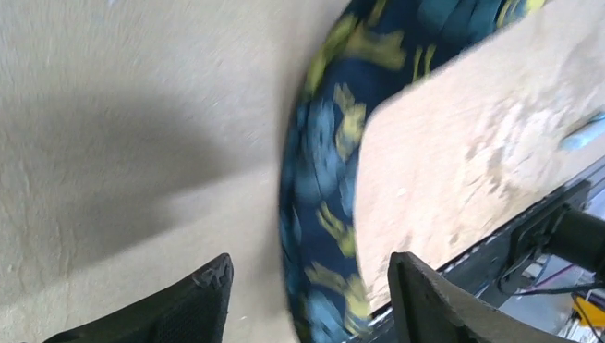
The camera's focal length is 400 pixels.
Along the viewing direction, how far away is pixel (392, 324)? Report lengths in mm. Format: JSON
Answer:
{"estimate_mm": 306}
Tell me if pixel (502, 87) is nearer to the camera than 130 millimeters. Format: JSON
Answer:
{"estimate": false}
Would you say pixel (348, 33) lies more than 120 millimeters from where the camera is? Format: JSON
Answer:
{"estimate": true}
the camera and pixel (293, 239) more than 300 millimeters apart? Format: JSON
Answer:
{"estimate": false}
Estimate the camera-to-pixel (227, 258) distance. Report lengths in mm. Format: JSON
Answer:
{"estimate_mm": 144}
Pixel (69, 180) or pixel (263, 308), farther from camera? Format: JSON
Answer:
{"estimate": "pixel (263, 308)"}
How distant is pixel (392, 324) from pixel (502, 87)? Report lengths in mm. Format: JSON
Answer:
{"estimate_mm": 202}
